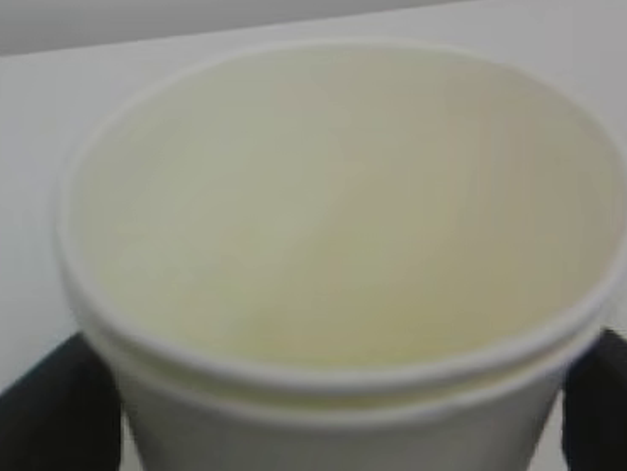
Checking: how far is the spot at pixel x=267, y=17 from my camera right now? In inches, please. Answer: 14.3 inches
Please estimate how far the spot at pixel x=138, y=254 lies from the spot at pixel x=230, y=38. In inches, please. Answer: 8.4 inches
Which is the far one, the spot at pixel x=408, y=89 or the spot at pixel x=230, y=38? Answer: the spot at pixel x=230, y=38
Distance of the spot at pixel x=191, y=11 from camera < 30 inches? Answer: yes
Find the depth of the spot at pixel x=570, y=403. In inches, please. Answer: 4.6 inches
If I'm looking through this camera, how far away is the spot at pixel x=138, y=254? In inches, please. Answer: 4.6 inches
